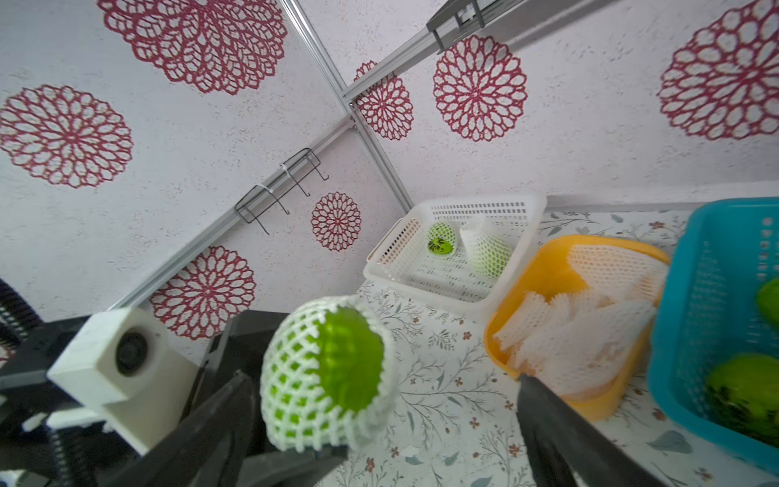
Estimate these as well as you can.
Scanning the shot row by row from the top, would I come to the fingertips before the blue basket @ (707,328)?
No.
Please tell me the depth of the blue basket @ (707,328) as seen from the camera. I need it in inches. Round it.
11 in.
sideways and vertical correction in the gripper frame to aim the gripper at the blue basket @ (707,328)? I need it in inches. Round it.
13 in to the right, 5 in down.
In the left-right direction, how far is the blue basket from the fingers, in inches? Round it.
13 in to the right.
